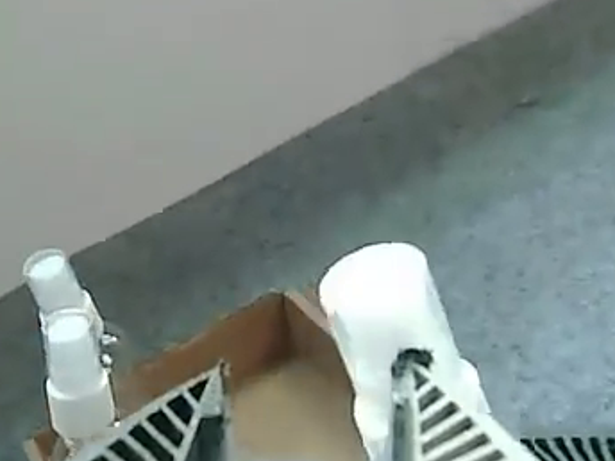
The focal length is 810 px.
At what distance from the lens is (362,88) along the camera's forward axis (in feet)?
2.022

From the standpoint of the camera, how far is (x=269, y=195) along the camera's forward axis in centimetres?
54.8

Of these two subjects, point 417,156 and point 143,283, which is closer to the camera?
point 143,283

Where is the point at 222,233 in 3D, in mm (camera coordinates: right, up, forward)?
(-56, -2, 526)

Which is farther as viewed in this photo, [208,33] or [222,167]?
[222,167]

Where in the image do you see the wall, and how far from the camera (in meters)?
(33, 58), 0.457 meters

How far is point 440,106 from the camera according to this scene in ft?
1.957

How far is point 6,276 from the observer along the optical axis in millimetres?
505

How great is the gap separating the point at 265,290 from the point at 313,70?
0.184 m

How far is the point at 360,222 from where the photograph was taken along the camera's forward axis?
512 millimetres

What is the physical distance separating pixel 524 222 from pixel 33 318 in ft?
0.998

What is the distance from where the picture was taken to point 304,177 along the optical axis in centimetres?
55.7

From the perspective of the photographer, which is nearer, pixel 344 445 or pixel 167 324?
pixel 344 445

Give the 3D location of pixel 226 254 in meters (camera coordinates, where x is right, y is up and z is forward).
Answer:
(-0.051, -0.015, 0.508)

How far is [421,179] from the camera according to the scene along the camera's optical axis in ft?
1.755

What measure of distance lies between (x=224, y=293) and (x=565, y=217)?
205 mm

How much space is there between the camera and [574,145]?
0.535 m

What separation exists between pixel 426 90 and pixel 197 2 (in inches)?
7.72
